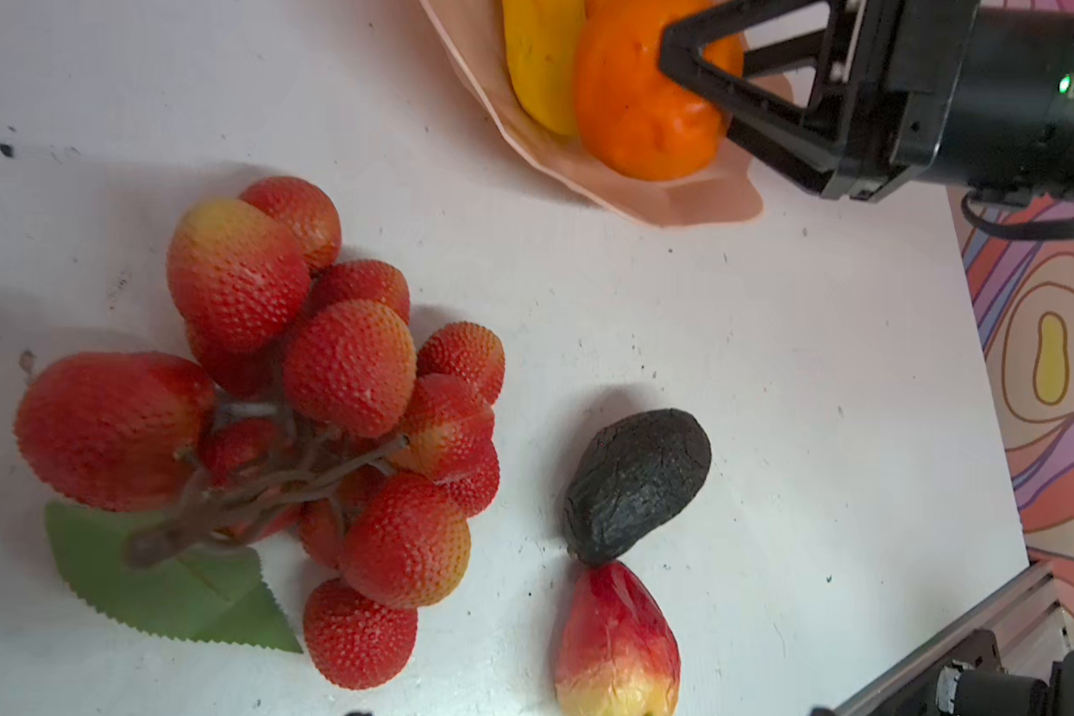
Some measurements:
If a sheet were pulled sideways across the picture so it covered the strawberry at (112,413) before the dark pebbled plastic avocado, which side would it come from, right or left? Left
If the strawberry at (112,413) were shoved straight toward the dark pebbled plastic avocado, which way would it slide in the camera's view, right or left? Right
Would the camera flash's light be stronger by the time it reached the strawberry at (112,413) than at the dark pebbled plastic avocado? Yes
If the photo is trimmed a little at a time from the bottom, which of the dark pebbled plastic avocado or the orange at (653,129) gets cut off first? The dark pebbled plastic avocado
